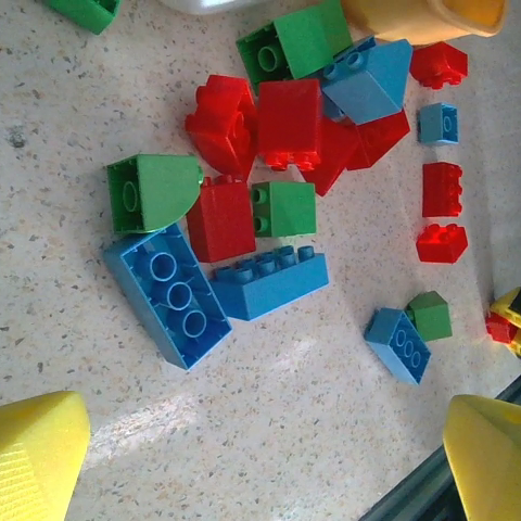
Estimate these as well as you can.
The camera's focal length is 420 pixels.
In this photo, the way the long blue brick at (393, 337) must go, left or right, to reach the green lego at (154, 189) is left.
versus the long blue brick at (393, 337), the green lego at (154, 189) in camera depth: closer
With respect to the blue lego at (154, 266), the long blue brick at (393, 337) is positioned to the right in the frame.
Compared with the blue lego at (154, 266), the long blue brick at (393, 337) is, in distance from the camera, farther.
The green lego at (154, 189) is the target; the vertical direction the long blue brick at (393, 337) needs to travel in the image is up.
